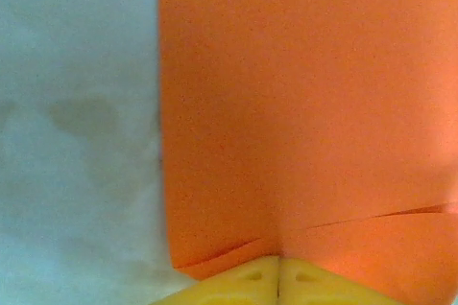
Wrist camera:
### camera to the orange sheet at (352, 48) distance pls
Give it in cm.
8.0

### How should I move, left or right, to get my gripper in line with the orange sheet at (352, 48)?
right

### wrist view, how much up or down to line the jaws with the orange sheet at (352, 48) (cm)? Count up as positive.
5.4

